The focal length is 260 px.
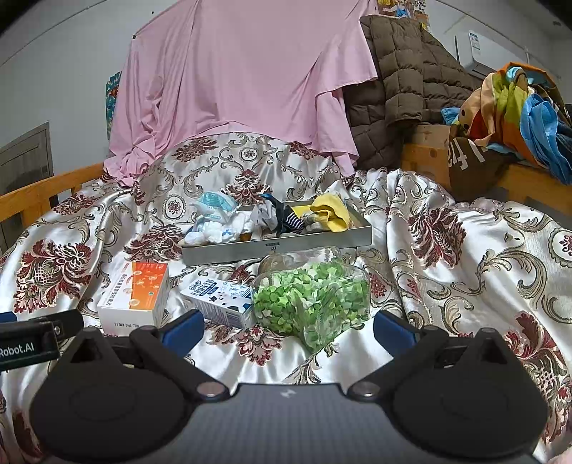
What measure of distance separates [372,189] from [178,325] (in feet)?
1.983

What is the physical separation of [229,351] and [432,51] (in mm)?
1164

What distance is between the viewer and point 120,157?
83.4 centimetres

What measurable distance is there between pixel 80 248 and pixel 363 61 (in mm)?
1002

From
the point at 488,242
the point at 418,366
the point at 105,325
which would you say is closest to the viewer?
the point at 418,366

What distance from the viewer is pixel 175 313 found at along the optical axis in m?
0.328

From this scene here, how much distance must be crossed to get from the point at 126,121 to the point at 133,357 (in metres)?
1.364

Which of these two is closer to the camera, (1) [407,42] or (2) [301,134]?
(1) [407,42]

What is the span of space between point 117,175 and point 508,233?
106.5 cm

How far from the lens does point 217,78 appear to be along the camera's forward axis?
0.994 m

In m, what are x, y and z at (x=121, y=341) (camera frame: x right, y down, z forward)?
(-0.060, 0.033, 0.077)

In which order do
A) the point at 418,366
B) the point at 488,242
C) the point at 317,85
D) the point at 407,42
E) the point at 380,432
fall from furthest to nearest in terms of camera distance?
the point at 317,85
the point at 407,42
the point at 488,242
the point at 418,366
the point at 380,432

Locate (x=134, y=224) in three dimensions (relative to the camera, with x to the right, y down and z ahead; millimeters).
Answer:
(-379, -59, 575)

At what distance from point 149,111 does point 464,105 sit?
127.7cm

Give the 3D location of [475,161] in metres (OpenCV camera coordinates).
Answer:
(0.393, -0.184, 0.435)

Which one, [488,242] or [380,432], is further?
[488,242]

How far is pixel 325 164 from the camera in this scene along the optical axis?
81.8 cm

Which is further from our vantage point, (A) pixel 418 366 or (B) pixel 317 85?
(B) pixel 317 85

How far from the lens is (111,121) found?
105.1cm

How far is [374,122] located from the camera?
2.690 ft

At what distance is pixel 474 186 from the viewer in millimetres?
471

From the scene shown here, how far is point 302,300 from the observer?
0.952 feet

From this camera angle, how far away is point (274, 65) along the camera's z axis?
3.344 ft
